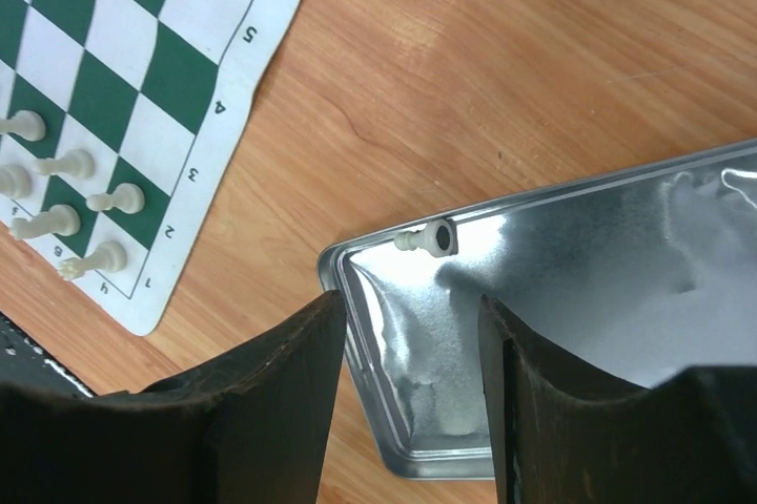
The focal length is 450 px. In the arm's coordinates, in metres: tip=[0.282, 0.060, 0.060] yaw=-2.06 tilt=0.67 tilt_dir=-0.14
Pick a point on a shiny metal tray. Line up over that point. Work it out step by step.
Shiny metal tray: pixel (675, 263)
Spot straight below the gripper: (442, 266)
Error right in the picture ≈ 0.089 m
Error up in the picture ≈ 0.008 m
Picture right, in the arm's axes = (cos(yaw), sin(yaw)) = (cos(-2.06), sin(-2.06)) = (-0.470, -0.883)
Picture up, in the arm's axes = (-sin(yaw), cos(yaw)) = (0.883, -0.470)
Move = error right × picture right + error up × picture up = 0.089 × (-0.470, -0.883) + 0.008 × (0.883, -0.470) = (-0.035, -0.082) m
Goal = tip + move = (0.282, 0.060) + (-0.035, -0.082) = (0.247, -0.022) m
Distance to move = √((-0.035)² + (-0.082)²) = 0.089 m
Lined up to begin with (within 0.02 m)? 0.089 ≥ 0.02, so no
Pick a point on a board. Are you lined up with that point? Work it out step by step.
Board: pixel (133, 70)
Spot straight below the gripper: (442, 266)
Error right in the picture ≈ -0.153 m
Error up in the picture ≈ 0.086 m
Picture right, in the arm's axes = (cos(yaw), sin(yaw)) = (cos(-2.06), sin(-2.06)) = (-0.470, -0.883)
Picture up, in the arm's axes = (-sin(yaw), cos(yaw)) = (0.883, -0.470)
Move = error right × picture right + error up × picture up = -0.153 × (-0.470, -0.883) + 0.086 × (0.883, -0.470) = (0.148, 0.095) m
Goal = tip + move = (0.282, 0.060) + (0.148, 0.095) = (0.430, 0.155) m
Distance to move = √(0.148² + 0.095²) = 0.176 m
Lined up (within 0.02 m)? 0.176 ≥ 0.02, so no
